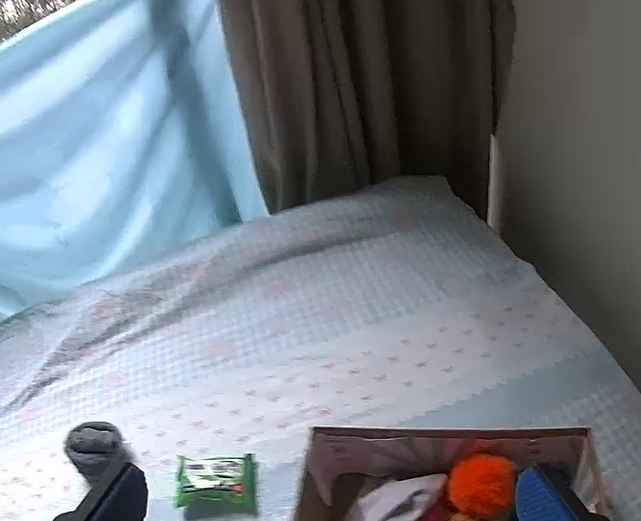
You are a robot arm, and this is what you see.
**Looking at this photo, is point column 350, row 489 farther from the camera than point column 323, row 331?**
no

**Looking at this photo, is point column 417, row 476 farther from the camera than point column 569, row 326?**
no

**Looking at this photo, is point column 640, row 473 farther from the camera than point column 354, row 196?**
no

**What depth does the camera see point column 195, row 75 at?**
about 0.916 metres

